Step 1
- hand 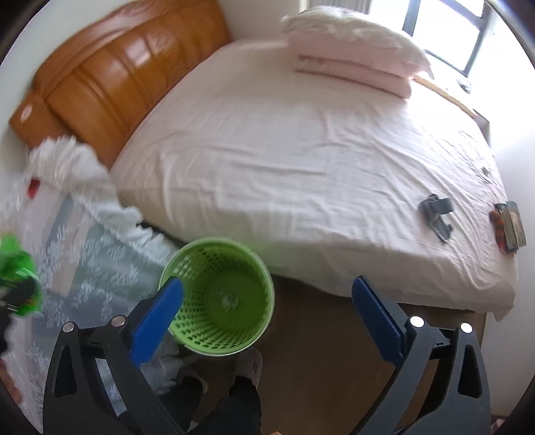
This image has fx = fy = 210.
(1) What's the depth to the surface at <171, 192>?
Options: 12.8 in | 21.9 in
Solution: 21.9 in
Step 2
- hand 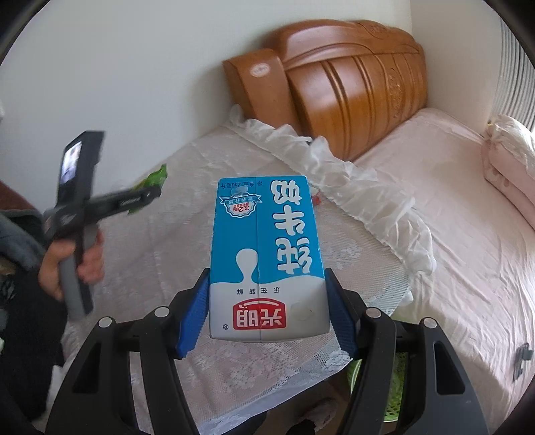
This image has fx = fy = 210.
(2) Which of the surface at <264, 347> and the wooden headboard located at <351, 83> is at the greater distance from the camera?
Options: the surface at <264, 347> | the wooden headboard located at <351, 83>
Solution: the wooden headboard located at <351, 83>
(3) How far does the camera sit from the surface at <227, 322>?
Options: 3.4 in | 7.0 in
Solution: 3.4 in
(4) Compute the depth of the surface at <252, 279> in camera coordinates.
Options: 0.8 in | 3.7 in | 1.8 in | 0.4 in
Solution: 3.7 in
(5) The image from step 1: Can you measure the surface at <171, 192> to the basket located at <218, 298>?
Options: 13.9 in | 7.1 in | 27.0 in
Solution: 13.9 in
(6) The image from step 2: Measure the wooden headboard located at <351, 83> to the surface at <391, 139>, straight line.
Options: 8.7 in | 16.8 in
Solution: 16.8 in
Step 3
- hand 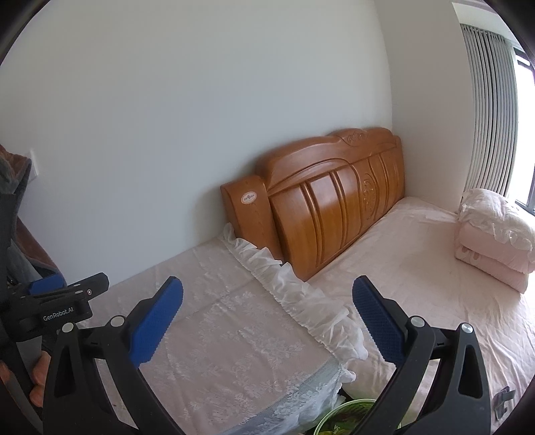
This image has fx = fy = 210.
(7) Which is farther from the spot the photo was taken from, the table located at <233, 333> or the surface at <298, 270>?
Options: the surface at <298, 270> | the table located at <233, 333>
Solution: the surface at <298, 270>
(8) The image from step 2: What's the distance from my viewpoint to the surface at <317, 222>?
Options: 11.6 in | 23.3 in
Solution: 11.6 in
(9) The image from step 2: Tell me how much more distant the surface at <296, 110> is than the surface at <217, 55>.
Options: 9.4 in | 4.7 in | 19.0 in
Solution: 4.7 in
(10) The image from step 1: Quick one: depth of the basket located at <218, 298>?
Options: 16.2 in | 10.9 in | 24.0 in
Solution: 24.0 in
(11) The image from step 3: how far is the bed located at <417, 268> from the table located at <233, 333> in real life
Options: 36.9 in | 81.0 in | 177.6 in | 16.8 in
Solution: 36.9 in
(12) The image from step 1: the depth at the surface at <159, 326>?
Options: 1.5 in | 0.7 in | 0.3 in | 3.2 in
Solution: 3.2 in
